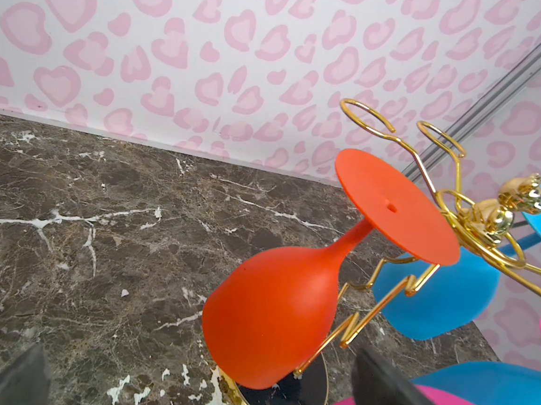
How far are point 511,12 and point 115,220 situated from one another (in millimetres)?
819

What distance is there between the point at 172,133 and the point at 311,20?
0.32 m

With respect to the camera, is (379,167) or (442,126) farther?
(442,126)

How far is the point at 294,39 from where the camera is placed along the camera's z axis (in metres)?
0.58

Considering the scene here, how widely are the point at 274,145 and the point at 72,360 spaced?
1.857 ft

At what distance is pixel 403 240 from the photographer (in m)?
0.17

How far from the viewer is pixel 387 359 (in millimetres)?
575

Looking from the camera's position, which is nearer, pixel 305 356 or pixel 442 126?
pixel 305 356

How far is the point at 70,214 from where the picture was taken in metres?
0.39

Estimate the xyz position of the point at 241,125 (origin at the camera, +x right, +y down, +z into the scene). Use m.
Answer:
(-0.067, -0.154, 0.668)

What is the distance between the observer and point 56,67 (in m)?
0.44

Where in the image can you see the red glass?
(269, 314)

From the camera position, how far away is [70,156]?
0.45 m

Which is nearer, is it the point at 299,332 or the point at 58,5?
the point at 299,332

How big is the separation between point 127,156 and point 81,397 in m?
0.35

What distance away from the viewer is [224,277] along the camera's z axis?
1.587 feet

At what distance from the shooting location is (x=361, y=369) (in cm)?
10.2

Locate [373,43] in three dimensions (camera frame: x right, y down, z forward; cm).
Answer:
(18.6, -28.6, 64.6)
